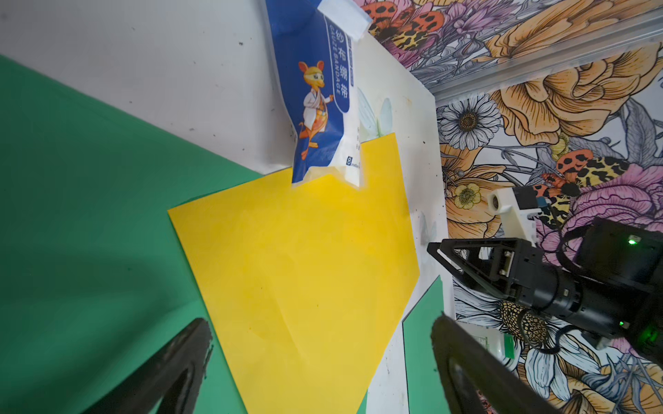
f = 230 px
Q1. Approach-axis distance from fingertips to the yellow sheet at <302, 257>, please.
A1. The forward offset of the yellow sheet from the gripper's fingertips along the gripper's axis is 6.9 centimeters.

Q2. how far in front of the tool tip is the green paper at <426, 400>, along the approach
A2. For the fingertips to be even with the green paper at <426, 400>, the arm must advance 12.2 centimeters.

Q3. Would the hand remain short of the packet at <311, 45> following a 22 centimeters forward move along its axis? Write 1 for yes and 0 for no.
A3. 0

Q4. My hand camera: how far up or down to the packet from my aim?
A4. The gripper-frame vertical offset from the gripper line to the packet comes out to 10.3 centimeters up.

Q5. How far should the hand move laterally to line up with the packet?
A5. The lateral move that lines the hand up with the packet is 0.8 centimeters to the left.

Q6. Would the tool's pointing direction hit within 1.4 centimeters of the yellow sheet? Write 1 for yes and 0 for no.
A6. 0

